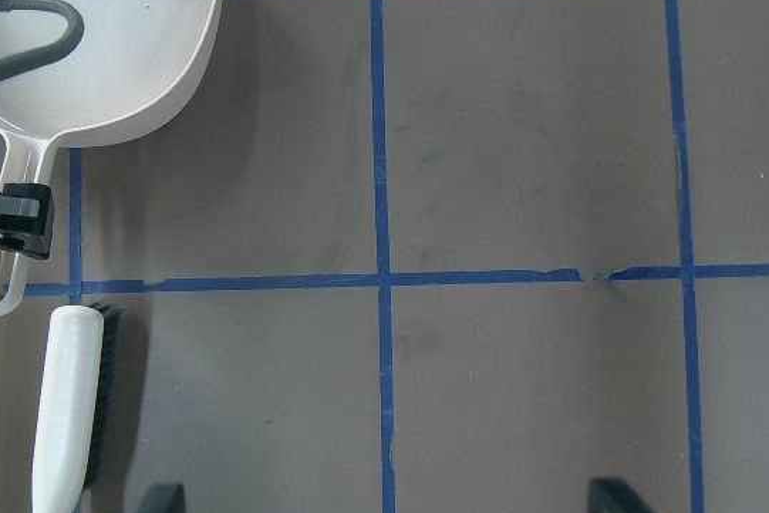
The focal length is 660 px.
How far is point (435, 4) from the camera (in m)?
0.53
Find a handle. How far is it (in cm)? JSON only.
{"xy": [29, 157], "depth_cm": 47.3}
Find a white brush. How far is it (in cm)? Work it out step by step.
Pixel: (77, 327)
Edges: (35, 450), (87, 456)
Size in the image = √((87 − 35)² + (456 − 450)²) = 52 px
Real size ≈ 3.6 cm
Depth = focal length × real size ÷ size in the image = 660 × 3.6 ÷ 52 = 45.7 cm
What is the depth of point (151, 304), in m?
0.52
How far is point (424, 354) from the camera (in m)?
0.51
